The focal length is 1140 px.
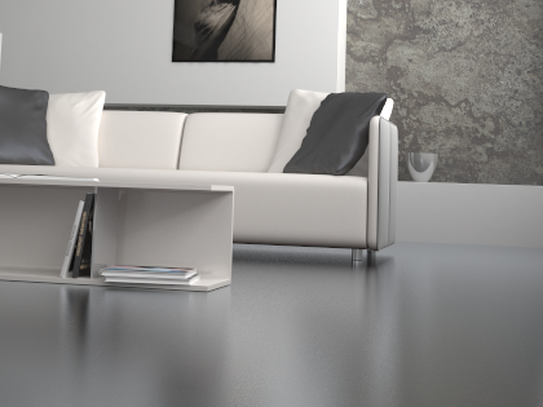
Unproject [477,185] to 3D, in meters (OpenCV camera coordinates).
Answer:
(1.33, -0.12, 7.43)

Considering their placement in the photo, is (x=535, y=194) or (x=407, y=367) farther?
(x=535, y=194)

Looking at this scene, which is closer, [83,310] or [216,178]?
[83,310]

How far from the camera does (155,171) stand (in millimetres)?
5419

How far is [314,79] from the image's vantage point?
768cm

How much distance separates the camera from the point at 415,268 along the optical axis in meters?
4.90

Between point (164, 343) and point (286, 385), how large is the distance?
0.50 metres

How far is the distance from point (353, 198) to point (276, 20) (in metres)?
2.83

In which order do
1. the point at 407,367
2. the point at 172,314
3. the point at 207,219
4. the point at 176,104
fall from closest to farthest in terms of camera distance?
the point at 407,367 < the point at 172,314 < the point at 207,219 < the point at 176,104

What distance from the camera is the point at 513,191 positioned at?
24.2ft

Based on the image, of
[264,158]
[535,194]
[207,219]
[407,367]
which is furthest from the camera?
[535,194]

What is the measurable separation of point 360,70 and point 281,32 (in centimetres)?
62

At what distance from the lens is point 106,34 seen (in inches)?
317

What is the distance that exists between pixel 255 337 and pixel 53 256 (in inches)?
61.8

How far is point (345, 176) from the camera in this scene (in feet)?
17.3

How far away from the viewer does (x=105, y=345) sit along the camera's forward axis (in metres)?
2.25

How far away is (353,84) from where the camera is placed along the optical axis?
25.9ft

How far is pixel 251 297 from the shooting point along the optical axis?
3.32 metres

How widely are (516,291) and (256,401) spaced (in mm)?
2314

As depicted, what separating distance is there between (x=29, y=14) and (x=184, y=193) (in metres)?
4.86

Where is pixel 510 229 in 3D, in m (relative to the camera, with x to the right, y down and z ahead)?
(1.52, 0.16, 7.38)

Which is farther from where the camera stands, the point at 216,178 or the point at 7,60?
the point at 7,60

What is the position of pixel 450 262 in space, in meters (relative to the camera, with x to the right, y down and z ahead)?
(0.82, 0.27, 5.36)
